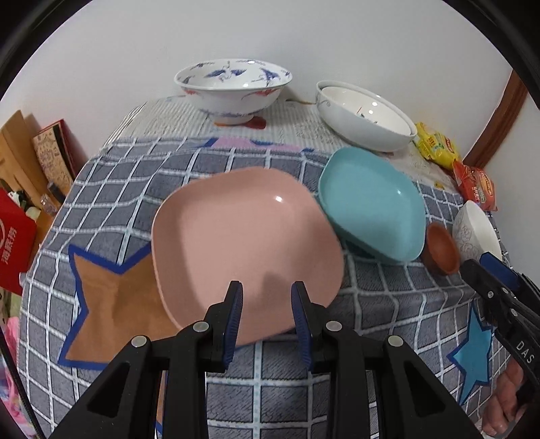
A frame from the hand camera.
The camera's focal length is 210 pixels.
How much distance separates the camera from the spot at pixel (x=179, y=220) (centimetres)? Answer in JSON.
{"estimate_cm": 17.4}
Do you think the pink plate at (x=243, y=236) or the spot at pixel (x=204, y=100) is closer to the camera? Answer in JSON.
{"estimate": "pink plate at (x=243, y=236)"}
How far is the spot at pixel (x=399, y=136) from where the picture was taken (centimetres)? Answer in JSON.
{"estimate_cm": 23.5}
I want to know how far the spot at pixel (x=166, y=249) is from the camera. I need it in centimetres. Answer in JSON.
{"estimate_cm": 15.5}
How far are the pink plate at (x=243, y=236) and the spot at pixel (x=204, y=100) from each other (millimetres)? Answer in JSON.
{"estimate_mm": 195}
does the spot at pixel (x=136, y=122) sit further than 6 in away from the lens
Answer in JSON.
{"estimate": true}
